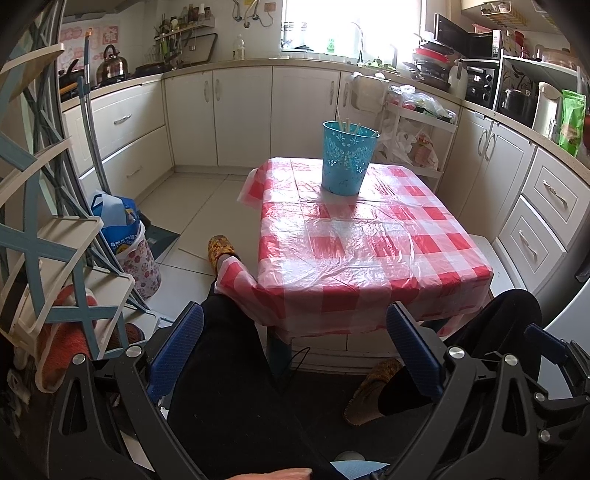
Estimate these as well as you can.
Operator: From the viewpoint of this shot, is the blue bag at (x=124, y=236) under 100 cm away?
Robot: Yes
